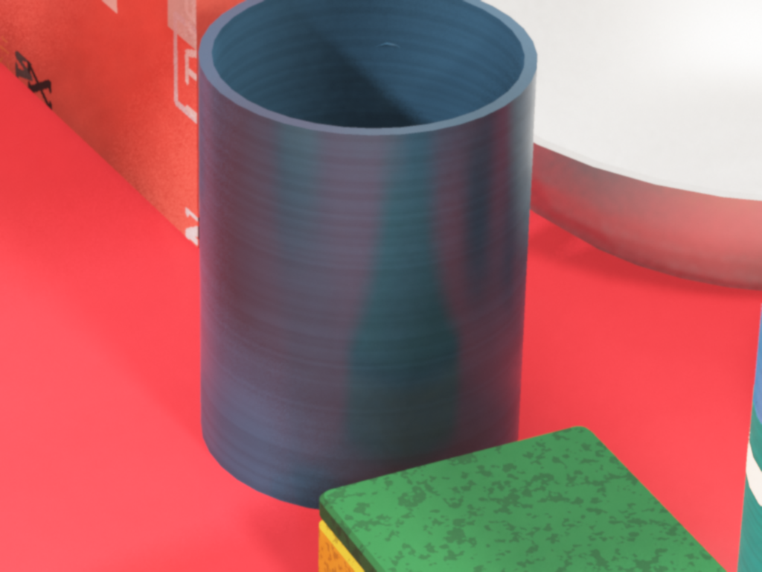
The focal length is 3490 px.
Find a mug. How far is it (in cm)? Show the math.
Position in the image: (361, 237)
Endpoints: (199, 255), (527, 255)
Size in pixels = 527 − 199 = 328 px
Physical size ≈ 7.6 cm
Depth = focal length × physical size ÷ size in pixels = 3490 × 7.6 ÷ 328 = 80.9 cm
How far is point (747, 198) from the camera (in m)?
0.834
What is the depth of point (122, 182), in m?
0.942
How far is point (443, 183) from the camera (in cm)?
77.0
